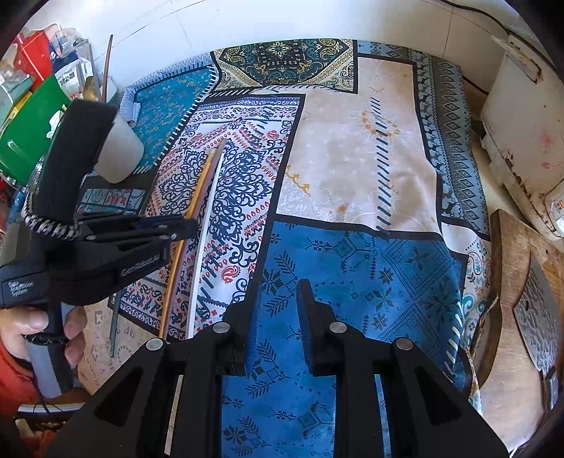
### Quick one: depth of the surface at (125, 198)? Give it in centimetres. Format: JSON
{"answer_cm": 22.9}

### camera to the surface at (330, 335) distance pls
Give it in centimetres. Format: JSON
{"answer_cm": 7.4}

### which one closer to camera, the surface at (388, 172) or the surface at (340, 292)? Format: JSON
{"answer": "surface at (340, 292)"}

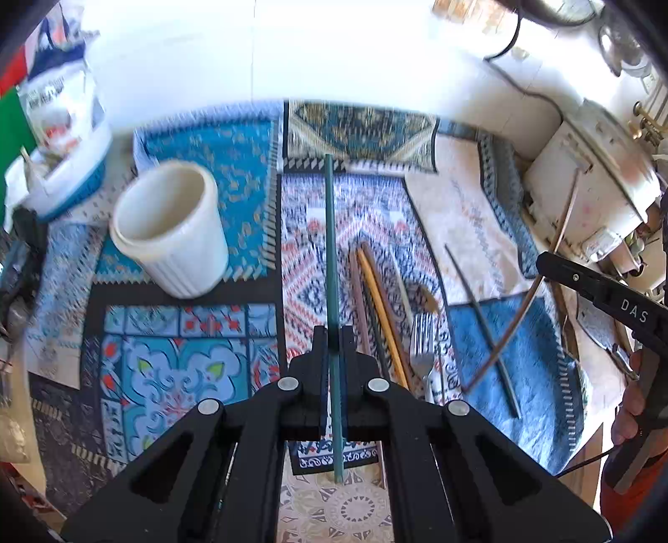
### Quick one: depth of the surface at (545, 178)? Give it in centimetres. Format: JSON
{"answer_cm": 33.0}

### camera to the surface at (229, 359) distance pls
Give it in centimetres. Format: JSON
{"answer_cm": 20.3}

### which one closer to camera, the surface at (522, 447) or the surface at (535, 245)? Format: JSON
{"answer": "surface at (522, 447)"}

